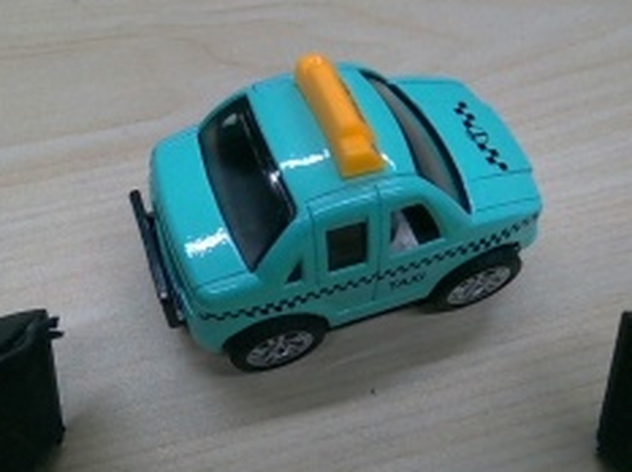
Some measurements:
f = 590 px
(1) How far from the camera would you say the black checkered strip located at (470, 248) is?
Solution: Its depth is about 9.5 centimeters.
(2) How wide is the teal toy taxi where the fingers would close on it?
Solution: It measures about 4.0 centimeters.
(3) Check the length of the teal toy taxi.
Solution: 6.4 centimeters, roughly.
